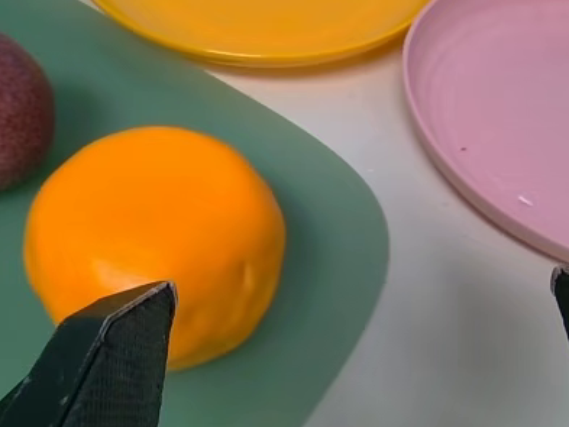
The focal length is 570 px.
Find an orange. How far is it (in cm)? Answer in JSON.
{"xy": [155, 203], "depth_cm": 15.2}
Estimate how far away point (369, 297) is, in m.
0.207
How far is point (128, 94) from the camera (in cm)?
25.8
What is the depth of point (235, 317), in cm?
15.5
